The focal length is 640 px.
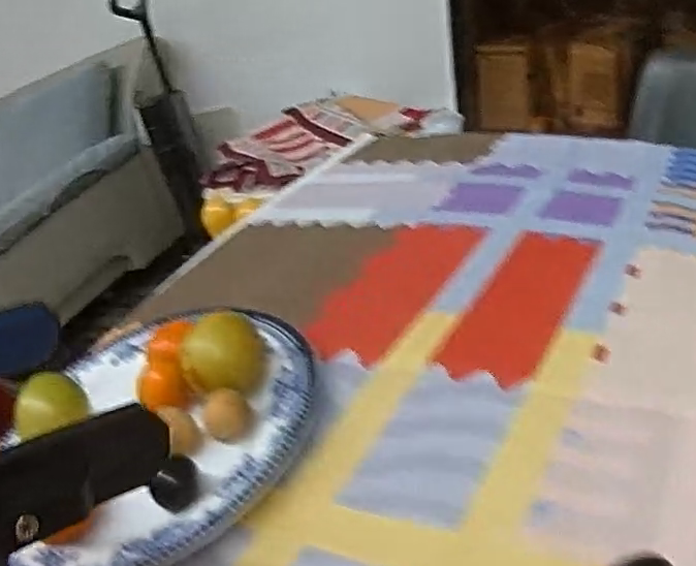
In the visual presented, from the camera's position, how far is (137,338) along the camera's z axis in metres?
0.43

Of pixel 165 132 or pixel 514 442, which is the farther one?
pixel 165 132

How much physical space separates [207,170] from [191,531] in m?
1.94

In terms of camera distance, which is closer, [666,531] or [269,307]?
[666,531]

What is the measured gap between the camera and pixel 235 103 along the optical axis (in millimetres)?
2039

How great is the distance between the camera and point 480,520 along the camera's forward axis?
0.801ft

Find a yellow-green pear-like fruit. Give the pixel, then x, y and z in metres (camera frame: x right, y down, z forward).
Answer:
[221,351], at (-0.067, 0.033, 0.334)

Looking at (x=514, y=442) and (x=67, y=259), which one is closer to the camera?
(x=514, y=442)

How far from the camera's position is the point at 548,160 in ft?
1.98

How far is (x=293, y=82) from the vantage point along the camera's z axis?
1892 millimetres

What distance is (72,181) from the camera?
1.86 m

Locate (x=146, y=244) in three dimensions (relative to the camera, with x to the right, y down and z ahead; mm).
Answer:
(-723, -173, 2216)

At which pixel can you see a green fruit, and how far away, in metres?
(51,403), 0.331 metres

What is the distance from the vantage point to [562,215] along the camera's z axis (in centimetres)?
48.7

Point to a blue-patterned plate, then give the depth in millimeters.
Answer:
(291, 413), 317 millimeters

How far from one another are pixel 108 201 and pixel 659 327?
1966 millimetres

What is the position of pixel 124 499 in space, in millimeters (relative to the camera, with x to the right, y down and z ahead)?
(-120, 101, 304)

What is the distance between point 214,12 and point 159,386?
1840 millimetres

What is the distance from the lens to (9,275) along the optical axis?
170.2 centimetres

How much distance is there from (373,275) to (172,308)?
0.515 ft
